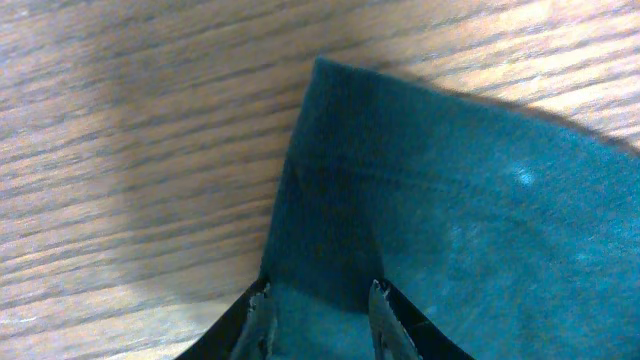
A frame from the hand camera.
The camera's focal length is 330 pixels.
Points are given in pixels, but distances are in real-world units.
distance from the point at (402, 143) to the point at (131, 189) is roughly 3 inches
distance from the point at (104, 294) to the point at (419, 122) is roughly 4 inches
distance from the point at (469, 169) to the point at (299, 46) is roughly 2 inches
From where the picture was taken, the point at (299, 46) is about 3 inches away.
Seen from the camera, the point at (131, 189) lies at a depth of 3 inches.
